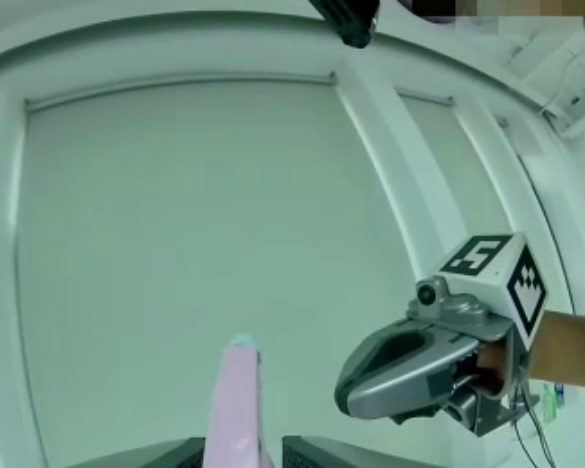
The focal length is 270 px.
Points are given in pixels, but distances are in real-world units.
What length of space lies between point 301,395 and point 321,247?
0.54 metres

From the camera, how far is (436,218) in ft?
3.59

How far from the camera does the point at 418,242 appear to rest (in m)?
1.14

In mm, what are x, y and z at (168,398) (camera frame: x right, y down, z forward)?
(-368, 490, 657)

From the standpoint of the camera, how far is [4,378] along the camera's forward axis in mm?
432

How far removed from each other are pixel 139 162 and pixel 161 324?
2.103 ft

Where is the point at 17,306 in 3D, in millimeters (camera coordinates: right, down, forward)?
(-908, 187, 600)

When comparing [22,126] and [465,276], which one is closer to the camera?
[465,276]

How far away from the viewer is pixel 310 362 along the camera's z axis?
843 mm

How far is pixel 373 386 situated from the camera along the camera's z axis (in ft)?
0.50

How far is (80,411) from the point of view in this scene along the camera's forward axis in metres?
0.55

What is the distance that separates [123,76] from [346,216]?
1.18 metres

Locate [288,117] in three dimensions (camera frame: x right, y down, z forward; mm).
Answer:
(-6, -541, 1287)

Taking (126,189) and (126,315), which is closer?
(126,315)

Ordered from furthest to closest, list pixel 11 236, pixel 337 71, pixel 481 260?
pixel 337 71 > pixel 11 236 > pixel 481 260

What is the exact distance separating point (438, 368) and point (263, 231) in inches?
34.34

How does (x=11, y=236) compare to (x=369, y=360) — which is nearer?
(x=369, y=360)

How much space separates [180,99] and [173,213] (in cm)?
59.9

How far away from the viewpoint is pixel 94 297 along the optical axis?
0.72m

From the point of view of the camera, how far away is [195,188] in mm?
991

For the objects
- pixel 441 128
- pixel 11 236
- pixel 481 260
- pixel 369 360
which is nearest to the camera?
pixel 369 360

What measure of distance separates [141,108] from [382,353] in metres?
1.32

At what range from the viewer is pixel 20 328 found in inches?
22.91
